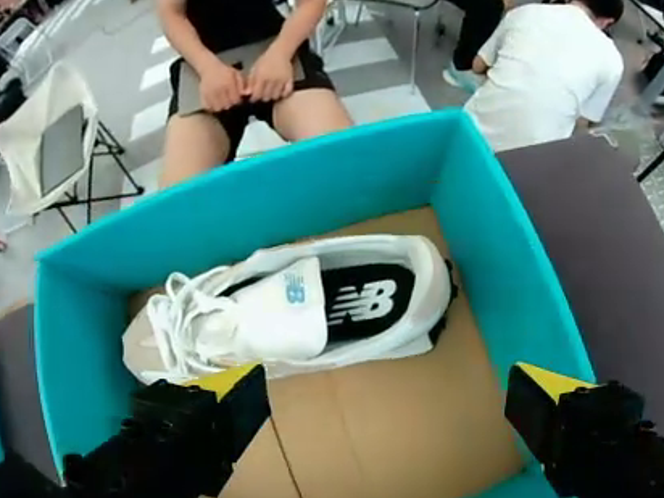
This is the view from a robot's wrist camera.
How far away does point 482,8 sit from the point where this was shot? 1.002 m
For this image, determine the depth of point 405,173. 0.272 m
Please report the distance between the lens and point 336,426. 0.271 m
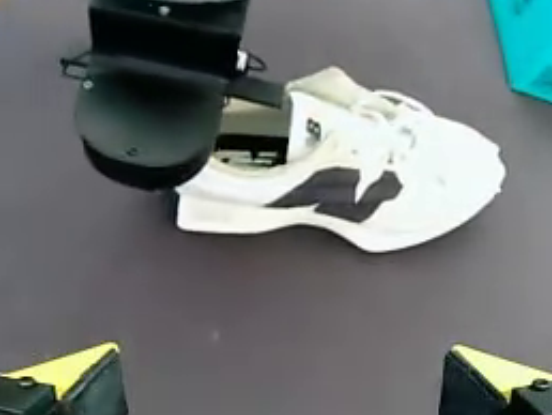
How far away does point 336,396 sit from the point where this was shot? 0.327 m
For this image, determine the depth of point 328,311. 0.353 m
Please report the distance between the lens and point 138,129. 0.187 m
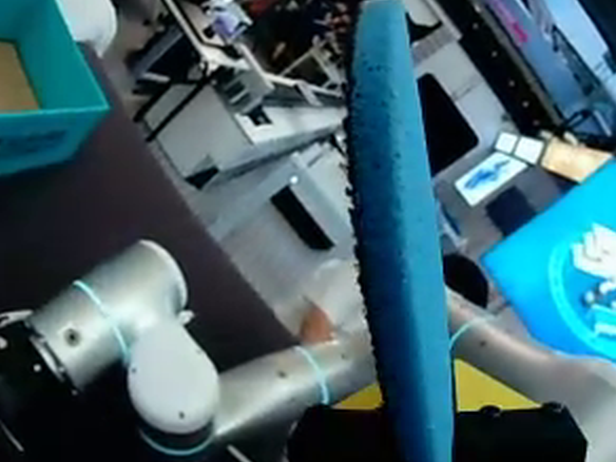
How far away does point 260,231 sit from the point where this was shot? 3.149 m
For this image, determine the depth of point 287,380. 0.534 m
Please report the distance between the lens and point 501,53. 5.427 m
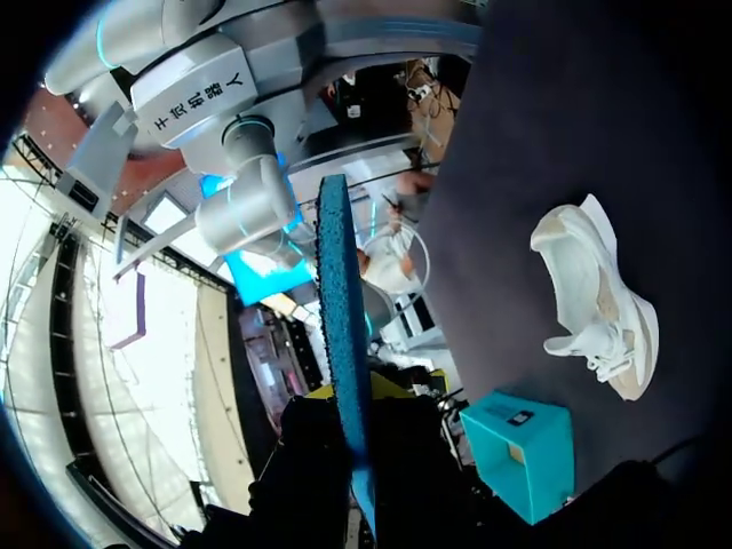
How far away does point 474,351 sit from the point where this was shot? 0.748 m
For this image, determine the depth of point 180,292. 4.252 m
Please report the distance between the lens and point 557,185. 0.252 m
